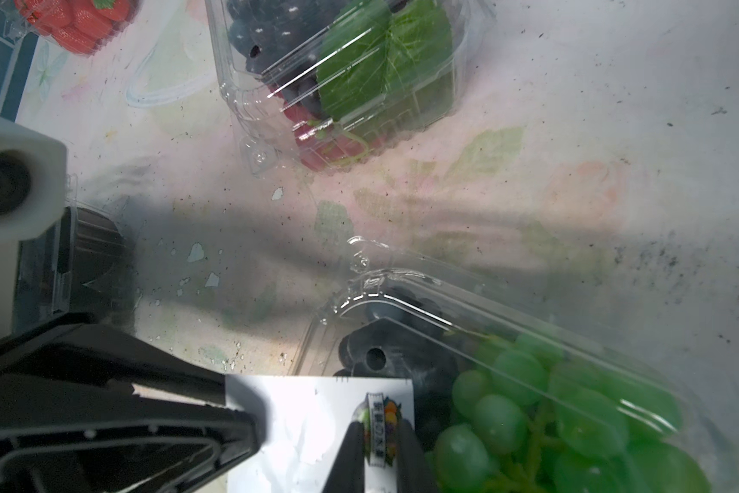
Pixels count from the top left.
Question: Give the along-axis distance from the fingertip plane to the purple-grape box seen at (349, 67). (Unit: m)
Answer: roughly 0.112 meters

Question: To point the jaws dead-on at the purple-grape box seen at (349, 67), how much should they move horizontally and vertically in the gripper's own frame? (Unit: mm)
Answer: left 13 millimeters; up 107 millimeters

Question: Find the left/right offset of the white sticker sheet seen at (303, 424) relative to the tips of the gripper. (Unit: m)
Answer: left 0.027 meters

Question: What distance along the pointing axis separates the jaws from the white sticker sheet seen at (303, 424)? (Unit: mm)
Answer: roughly 11 millimeters

